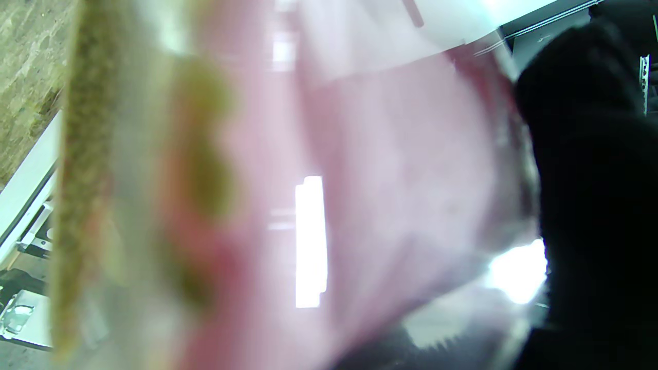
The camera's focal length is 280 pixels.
* **the spot at pixel (29, 141)-the spot at pixel (22, 50) closer to camera:** the spot at pixel (22, 50)
* **sensor-to-spot at pixel (17, 96) distance:** 29.7 cm
* **the spot at pixel (32, 292) z distance from camera:** 46.0 cm
* **the spot at pixel (53, 86) depth from viewpoint:** 35.6 cm
* **distance camera to the spot at pixel (43, 158):** 47.6 cm
* **the spot at pixel (58, 24) depth value:** 29.6 cm
* **the spot at pixel (43, 158) → the spot at pixel (58, 24) length:** 29.4 cm
